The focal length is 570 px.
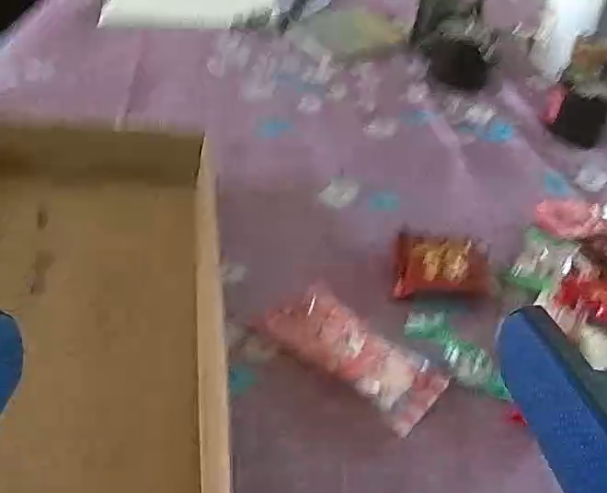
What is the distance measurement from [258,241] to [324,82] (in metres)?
0.205

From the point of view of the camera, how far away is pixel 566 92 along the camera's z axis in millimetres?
448

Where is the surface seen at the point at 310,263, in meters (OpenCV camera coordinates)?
(0.004, 0.010, 0.337)

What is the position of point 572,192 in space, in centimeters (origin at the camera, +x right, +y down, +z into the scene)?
(21.2, -3.5, 41.1)

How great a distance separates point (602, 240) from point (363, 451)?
0.236 meters

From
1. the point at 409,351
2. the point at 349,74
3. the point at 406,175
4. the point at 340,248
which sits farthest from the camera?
the point at 349,74

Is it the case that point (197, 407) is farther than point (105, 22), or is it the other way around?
point (105, 22)

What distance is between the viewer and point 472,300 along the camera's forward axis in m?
0.331

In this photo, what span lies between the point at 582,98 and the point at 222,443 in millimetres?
405

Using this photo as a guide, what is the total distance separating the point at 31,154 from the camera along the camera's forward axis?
335mm

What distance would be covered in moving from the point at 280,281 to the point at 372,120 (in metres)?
0.185

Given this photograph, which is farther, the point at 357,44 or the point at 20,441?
the point at 357,44

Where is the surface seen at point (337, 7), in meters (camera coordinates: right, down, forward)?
(0.040, -0.264, 0.593)

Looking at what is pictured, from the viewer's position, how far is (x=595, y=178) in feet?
1.394

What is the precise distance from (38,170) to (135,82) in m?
0.142

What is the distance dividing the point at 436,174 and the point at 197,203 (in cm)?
17.6

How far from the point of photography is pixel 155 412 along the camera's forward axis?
0.252 meters

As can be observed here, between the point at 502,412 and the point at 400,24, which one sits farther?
the point at 400,24

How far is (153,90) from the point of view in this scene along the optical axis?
1.442 feet

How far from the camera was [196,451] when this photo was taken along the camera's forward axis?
24.3cm

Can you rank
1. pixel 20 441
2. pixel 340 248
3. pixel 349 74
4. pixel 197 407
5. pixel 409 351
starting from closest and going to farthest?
pixel 20 441 → pixel 197 407 → pixel 409 351 → pixel 340 248 → pixel 349 74

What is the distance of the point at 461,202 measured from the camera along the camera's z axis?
1.272 feet

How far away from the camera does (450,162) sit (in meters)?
0.418
